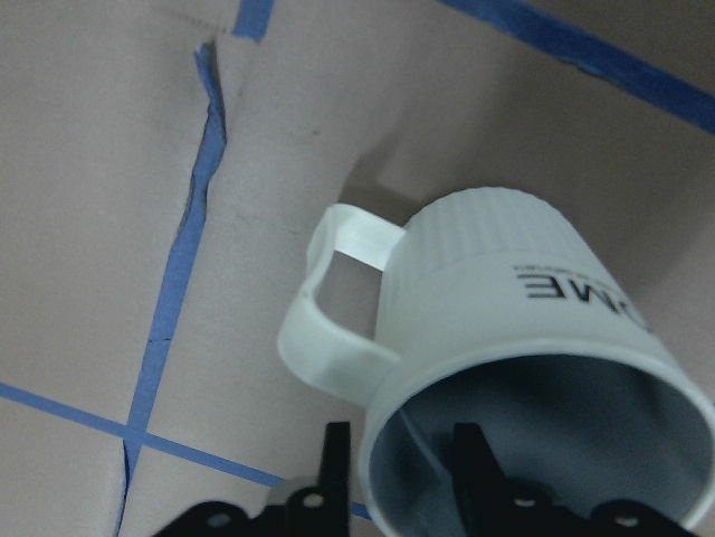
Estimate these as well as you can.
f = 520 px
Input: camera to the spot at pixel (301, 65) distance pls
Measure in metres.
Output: 0.170
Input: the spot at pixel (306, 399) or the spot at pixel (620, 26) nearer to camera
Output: spot at pixel (620, 26)
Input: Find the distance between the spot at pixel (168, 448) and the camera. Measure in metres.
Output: 0.262
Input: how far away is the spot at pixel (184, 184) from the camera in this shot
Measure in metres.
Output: 0.193
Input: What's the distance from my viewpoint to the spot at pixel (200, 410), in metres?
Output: 0.249
